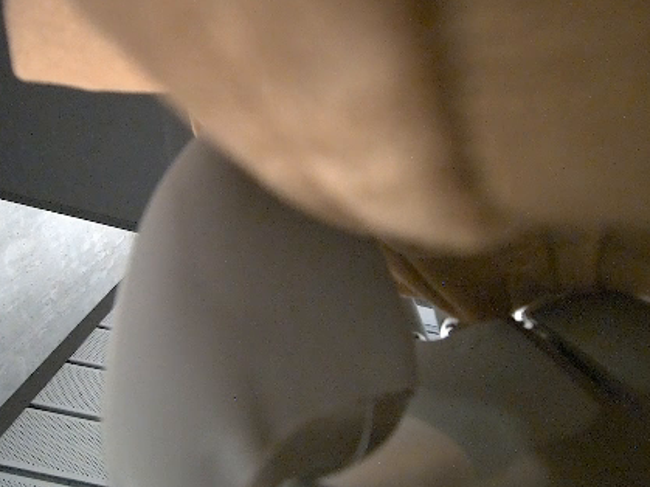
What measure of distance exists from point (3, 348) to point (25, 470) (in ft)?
1.248

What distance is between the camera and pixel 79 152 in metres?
0.851

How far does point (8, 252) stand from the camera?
1.106m

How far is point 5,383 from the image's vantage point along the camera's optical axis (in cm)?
116.3

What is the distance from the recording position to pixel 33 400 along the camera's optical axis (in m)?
1.221

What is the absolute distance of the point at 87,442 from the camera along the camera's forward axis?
1.195 metres

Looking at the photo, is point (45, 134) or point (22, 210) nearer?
point (45, 134)

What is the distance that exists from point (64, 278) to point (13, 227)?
0.324 meters

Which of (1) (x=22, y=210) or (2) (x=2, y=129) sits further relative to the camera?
(1) (x=22, y=210)

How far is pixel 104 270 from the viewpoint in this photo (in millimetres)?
1632

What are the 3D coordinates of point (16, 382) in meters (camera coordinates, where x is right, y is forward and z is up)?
(-1.129, 1.205, -0.467)

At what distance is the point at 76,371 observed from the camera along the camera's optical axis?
1357 mm

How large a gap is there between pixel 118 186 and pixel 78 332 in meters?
0.937

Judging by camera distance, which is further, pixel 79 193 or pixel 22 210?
pixel 22 210

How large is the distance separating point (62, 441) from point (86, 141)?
0.999 metres

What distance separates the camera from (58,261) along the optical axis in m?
1.329

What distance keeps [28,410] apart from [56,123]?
1.001 meters

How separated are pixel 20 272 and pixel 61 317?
29.3 centimetres

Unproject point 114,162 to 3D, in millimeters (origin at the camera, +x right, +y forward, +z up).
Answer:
(-531, 852, 187)

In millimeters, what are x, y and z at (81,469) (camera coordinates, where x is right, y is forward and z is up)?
(-837, 1131, -713)

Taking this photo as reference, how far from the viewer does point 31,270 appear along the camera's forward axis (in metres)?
1.211
